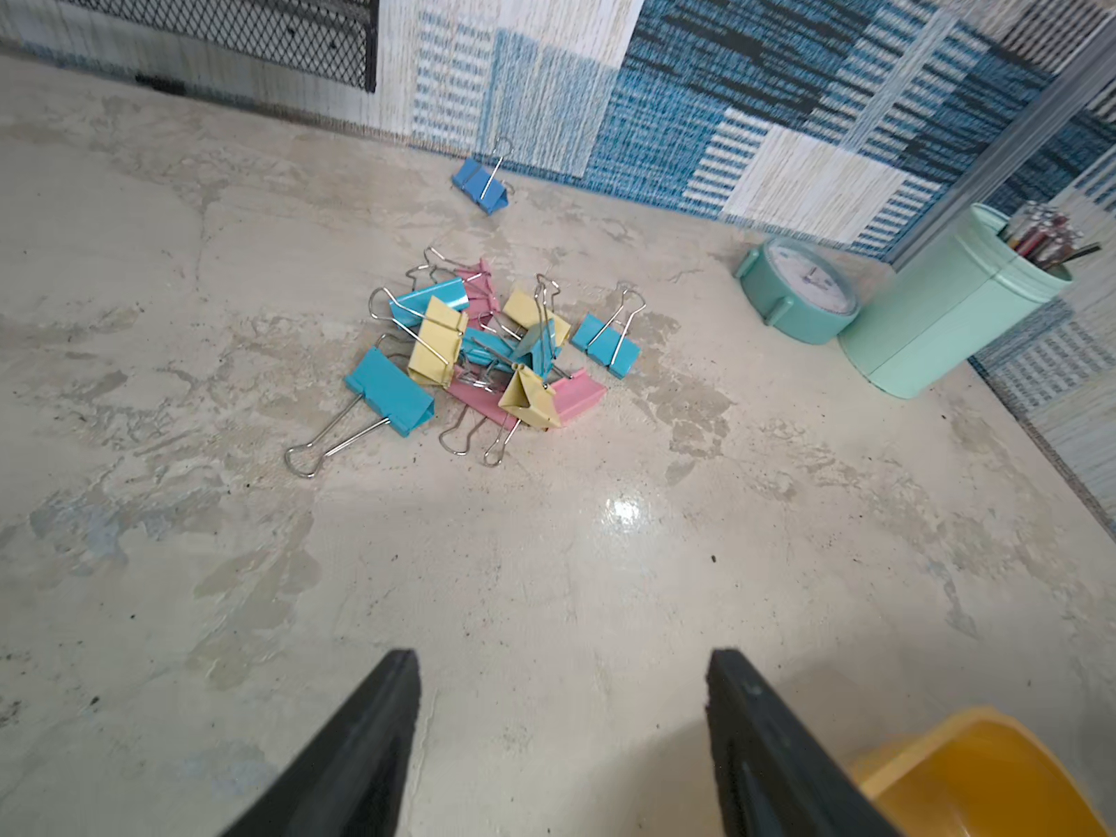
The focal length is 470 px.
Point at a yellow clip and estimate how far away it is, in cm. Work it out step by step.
Pixel: (527, 399)
Edges: (509, 385), (557, 414)
Span in the image = √((557 - 509)² + (414 - 385)²) = 56 px
Physical span ≈ 3.6 cm
Distance = focal length × physical span / span in the image = 470 × 3.6 / 56 = 30.2 cm
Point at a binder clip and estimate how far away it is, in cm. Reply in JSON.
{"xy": [378, 381], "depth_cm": 28.4}
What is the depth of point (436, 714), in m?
0.210
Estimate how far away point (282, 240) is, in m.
0.339
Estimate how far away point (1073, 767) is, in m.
0.310
